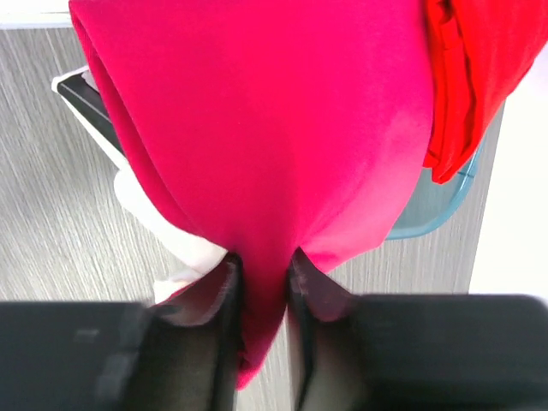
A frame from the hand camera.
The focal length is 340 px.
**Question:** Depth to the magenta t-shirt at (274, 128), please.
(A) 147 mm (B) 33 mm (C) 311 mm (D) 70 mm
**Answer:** (A) 147 mm

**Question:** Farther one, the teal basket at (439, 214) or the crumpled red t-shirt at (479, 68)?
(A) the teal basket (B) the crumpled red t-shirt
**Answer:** (A) the teal basket

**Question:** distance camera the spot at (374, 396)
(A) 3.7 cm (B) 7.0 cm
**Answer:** (A) 3.7 cm

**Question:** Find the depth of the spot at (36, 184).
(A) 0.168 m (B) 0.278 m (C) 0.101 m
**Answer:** (B) 0.278 m

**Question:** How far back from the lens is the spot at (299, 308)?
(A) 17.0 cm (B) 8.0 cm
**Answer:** (B) 8.0 cm

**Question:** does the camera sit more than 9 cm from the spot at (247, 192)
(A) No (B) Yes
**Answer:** (B) Yes

